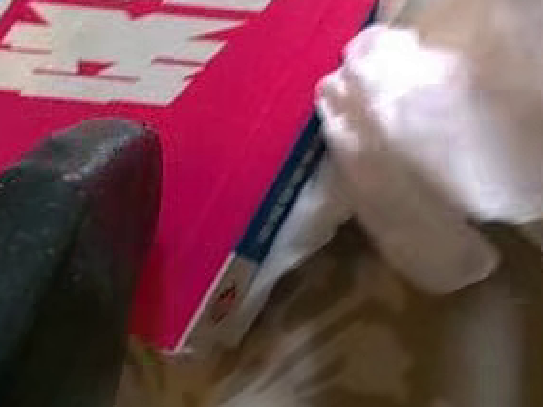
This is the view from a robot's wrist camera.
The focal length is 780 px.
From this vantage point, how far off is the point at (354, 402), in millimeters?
122 millimeters
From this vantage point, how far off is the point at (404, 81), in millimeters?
96 millimeters
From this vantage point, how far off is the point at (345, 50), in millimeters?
110 millimeters
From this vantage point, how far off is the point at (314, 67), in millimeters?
115 millimeters
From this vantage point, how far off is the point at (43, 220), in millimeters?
69 millimeters
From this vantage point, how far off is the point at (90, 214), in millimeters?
73 millimeters
